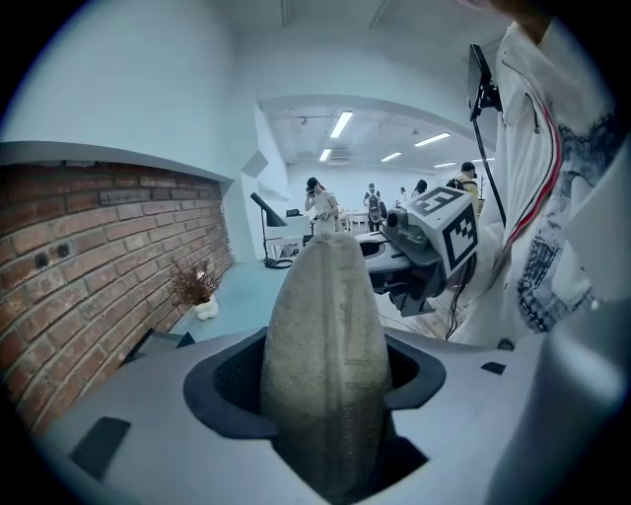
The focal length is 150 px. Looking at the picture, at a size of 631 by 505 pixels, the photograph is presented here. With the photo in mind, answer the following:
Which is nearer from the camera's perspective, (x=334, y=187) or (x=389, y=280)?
(x=389, y=280)

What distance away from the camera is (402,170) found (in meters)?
4.502

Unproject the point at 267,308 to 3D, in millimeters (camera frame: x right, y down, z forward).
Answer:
(-204, 226, 614)

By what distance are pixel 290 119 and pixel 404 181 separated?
430.8cm

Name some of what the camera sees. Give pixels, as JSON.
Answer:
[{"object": "case", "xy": [324, 365]}]

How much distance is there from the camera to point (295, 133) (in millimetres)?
2994

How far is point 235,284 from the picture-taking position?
2.697 feet

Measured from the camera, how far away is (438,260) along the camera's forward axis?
4.43 inches

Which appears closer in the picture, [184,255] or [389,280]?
[389,280]

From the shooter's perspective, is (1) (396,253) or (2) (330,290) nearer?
(2) (330,290)

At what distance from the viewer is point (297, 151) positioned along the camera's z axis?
4.004 metres

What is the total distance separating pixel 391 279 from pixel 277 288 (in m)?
0.693

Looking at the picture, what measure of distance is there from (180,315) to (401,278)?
2.829ft

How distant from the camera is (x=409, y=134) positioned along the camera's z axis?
283.2cm

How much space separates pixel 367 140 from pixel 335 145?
92.1 cm

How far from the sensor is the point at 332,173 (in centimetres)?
462.3

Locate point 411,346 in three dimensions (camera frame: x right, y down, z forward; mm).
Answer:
(54, 51, 67)

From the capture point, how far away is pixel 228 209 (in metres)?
1.071
